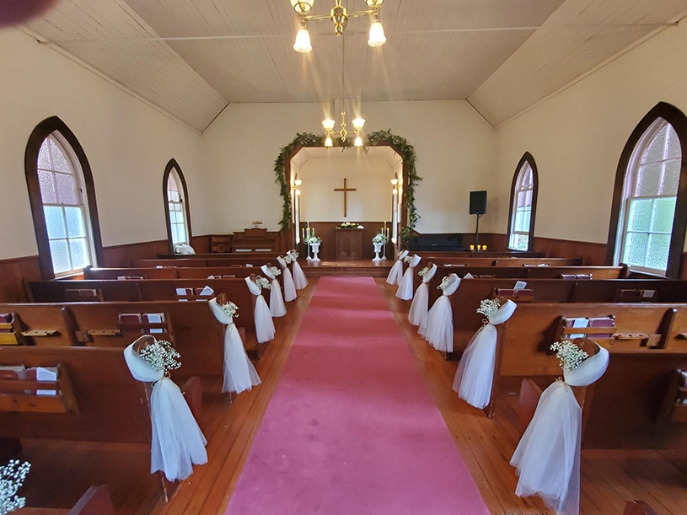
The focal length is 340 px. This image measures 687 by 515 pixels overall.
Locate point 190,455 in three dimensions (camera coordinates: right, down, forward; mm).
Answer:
(-872, 1133, 1887)

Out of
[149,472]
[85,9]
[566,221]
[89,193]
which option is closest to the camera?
[149,472]

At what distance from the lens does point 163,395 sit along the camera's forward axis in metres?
1.74

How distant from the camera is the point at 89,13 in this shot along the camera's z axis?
13.4ft

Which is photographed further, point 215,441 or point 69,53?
point 69,53

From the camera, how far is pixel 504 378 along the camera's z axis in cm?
295

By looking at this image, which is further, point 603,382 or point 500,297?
point 500,297

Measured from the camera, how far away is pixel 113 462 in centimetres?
208

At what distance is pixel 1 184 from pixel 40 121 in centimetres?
95

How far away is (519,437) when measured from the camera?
2.33 m

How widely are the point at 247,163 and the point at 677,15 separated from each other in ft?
25.6

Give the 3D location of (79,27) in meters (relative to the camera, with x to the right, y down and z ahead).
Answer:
(-3.10, -2.69, 4.16)

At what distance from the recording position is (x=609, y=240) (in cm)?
487

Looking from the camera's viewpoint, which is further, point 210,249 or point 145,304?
point 210,249

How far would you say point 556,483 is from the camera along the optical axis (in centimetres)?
167

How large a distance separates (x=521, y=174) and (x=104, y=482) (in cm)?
829

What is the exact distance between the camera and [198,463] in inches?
76.4

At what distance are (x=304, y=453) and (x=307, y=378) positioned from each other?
1.01 m

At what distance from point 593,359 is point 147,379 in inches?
82.7

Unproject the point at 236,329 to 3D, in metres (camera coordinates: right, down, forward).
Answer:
(-0.89, 0.60, 2.79)

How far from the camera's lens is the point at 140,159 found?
6030 millimetres

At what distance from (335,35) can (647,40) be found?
404cm

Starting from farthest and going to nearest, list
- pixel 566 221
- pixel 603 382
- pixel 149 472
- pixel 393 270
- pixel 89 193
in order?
1. pixel 393 270
2. pixel 566 221
3. pixel 89 193
4. pixel 149 472
5. pixel 603 382
